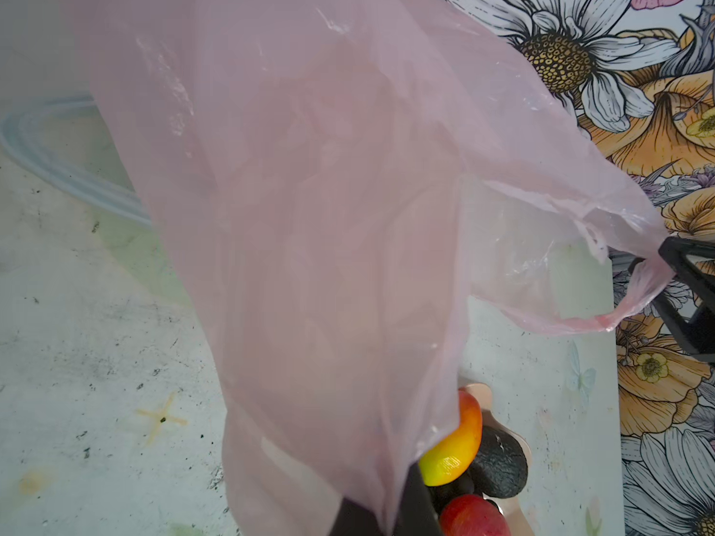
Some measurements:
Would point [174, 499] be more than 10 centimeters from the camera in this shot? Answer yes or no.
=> Yes.
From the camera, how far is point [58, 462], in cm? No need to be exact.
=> 22 centimeters.
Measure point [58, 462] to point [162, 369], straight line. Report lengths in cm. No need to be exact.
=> 7 centimeters.
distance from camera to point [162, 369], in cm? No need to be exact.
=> 25 centimeters.
